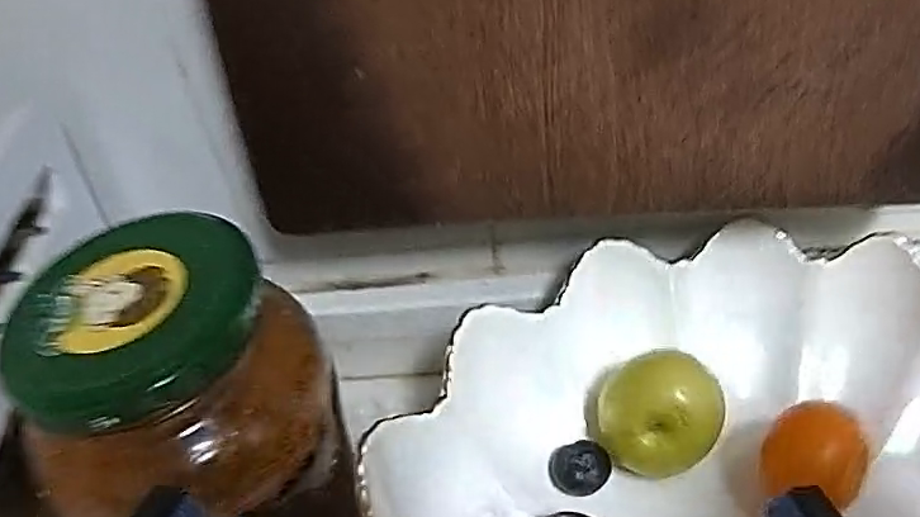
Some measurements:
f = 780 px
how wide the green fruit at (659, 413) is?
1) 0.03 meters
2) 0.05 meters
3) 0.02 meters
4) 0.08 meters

2)

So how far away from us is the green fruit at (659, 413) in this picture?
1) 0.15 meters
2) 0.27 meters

2)

